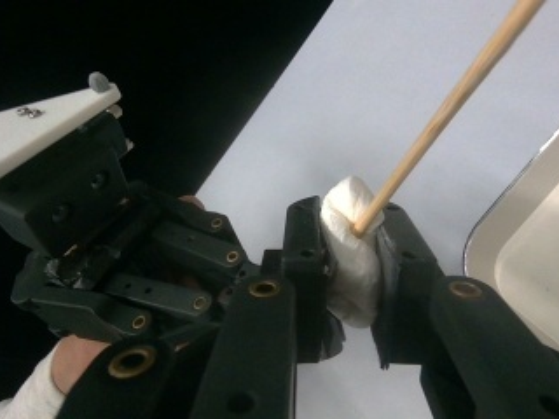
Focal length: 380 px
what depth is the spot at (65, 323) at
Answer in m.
0.154 meters
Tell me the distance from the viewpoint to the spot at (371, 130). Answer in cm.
27.9 centimeters
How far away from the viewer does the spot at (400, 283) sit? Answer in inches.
3.0 inches
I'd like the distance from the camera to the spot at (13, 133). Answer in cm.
13.0 centimeters
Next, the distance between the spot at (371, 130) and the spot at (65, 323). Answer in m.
0.223 meters
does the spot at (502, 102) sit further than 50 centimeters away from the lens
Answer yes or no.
no
